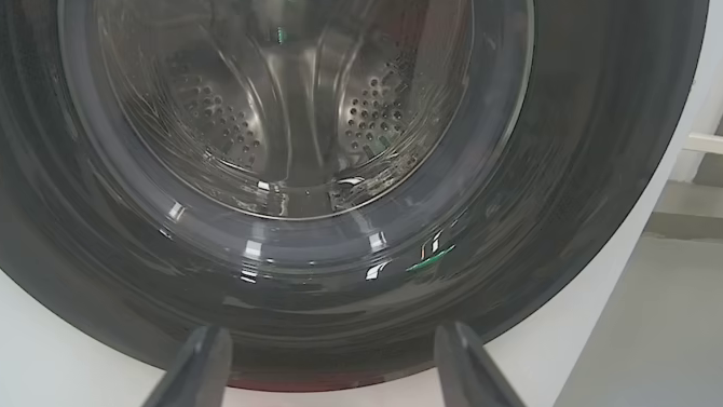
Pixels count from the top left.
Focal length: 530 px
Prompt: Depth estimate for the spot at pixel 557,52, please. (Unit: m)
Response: approx. 0.339 metres

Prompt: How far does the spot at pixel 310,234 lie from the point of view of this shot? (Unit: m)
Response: approx. 0.416 metres

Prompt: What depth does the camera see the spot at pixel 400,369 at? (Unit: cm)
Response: approx. 41.5 centimetres

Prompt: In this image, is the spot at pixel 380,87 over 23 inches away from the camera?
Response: no

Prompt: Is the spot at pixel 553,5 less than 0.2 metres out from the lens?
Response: no

